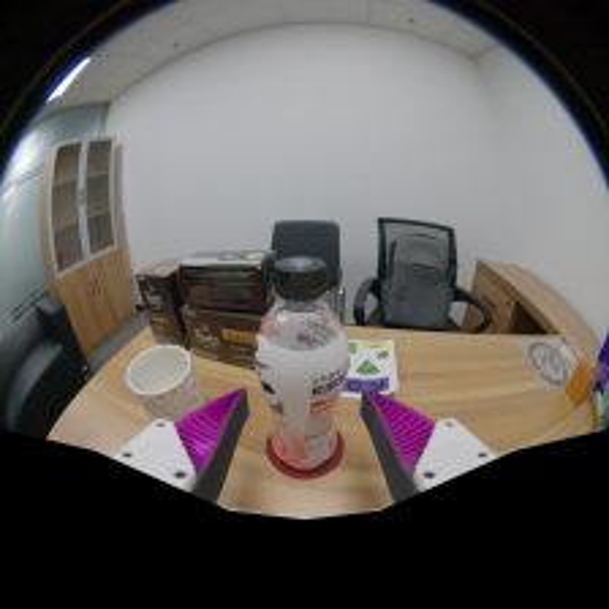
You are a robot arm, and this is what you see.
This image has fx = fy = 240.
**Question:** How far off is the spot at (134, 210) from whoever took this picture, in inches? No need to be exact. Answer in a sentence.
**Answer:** From where the picture was taken, the spot at (134, 210) is about 64 in away.

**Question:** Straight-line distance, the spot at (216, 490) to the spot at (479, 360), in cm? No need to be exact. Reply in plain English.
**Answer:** Straight-line distance, the spot at (216, 490) to the spot at (479, 360): 46 cm.

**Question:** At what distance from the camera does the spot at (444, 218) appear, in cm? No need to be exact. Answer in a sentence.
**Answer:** The spot at (444, 218) has a depth from the camera of 129 cm.

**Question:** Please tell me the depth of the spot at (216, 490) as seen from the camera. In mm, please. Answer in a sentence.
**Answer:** The camera is separated from the spot at (216, 490) by 73 mm.

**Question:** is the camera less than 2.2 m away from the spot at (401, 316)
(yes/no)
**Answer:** Yes.

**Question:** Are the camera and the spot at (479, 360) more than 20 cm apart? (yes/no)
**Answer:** Yes.

